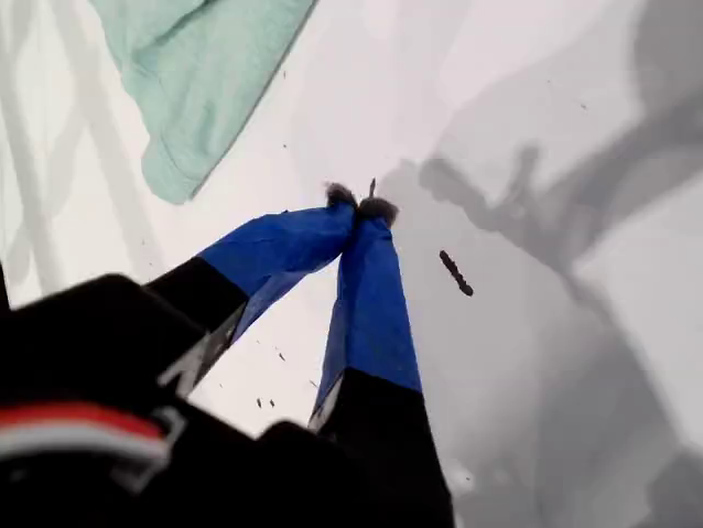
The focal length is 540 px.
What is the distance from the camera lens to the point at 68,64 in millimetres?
364

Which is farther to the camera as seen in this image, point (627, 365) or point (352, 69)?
point (352, 69)

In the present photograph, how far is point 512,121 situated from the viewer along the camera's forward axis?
14.2 cm

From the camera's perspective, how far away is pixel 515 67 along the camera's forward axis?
0.140m

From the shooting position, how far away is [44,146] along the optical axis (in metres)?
0.412

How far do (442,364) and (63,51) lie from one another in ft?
1.135

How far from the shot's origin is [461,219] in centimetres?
15.7

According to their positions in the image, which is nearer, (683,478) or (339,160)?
(683,478)

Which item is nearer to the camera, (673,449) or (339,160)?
(673,449)

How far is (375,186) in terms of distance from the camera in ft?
0.579

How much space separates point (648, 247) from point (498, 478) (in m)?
0.079

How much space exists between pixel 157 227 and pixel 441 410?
19.5 cm

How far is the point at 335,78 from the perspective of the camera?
0.184 m

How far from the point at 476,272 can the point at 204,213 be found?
0.148 meters

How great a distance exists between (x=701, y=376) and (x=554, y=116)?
0.225 ft

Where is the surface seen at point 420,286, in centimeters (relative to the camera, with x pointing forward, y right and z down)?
(17.0, 2.2, 0.7)

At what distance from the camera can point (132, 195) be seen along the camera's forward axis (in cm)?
31.5

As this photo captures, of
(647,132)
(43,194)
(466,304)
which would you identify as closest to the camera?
(647,132)

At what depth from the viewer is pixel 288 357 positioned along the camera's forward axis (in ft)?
0.718

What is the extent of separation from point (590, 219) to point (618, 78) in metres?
0.033

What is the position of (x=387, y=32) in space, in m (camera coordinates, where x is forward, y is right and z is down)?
(0.166, 0.011, -0.071)

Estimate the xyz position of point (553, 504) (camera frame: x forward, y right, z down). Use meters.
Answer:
(0.148, 0.055, 0.065)

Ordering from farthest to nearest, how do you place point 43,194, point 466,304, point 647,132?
point 43,194 > point 466,304 > point 647,132
